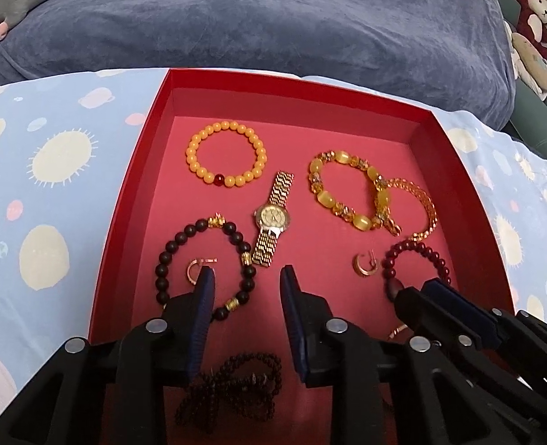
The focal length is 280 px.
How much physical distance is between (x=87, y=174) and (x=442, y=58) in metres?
0.966

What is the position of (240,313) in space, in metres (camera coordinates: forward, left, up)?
(0.152, 0.018, -0.052)

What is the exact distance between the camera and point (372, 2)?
28.19 inches

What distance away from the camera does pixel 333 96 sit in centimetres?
21.2

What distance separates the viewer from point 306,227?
0.189 meters

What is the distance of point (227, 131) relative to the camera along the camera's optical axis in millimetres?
219

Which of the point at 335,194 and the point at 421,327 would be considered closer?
the point at 421,327

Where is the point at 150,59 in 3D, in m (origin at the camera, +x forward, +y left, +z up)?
(0.556, 0.298, 0.403)

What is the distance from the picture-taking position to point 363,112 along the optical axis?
22.6 cm

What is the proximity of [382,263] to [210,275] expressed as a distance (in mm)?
127

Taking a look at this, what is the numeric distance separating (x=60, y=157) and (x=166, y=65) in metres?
0.532

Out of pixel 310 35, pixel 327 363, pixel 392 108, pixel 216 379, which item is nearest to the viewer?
pixel 327 363

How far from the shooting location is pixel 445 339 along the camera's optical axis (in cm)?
9.4

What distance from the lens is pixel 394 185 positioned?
22.5cm

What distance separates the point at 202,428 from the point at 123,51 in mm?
745

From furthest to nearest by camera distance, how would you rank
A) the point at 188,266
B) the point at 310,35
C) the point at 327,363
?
1. the point at 310,35
2. the point at 188,266
3. the point at 327,363

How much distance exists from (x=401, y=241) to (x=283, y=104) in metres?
0.145

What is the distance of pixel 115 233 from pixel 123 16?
2.258 ft

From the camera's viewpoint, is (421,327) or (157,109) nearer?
(421,327)

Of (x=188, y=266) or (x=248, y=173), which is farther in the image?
(x=248, y=173)

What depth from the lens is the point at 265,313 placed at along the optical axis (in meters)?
0.155

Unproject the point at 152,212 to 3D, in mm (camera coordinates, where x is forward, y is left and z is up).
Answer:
(171, 79, 5)

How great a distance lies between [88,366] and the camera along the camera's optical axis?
0.059m
